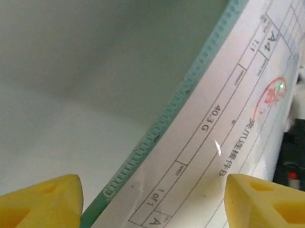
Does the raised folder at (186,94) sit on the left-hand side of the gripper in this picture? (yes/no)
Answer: no
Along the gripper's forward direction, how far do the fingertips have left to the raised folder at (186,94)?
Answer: about 12 millimetres
